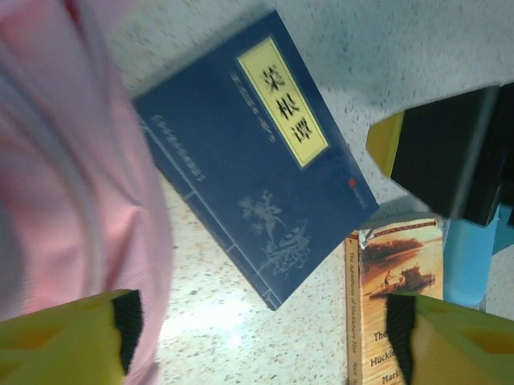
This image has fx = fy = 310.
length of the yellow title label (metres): 0.09
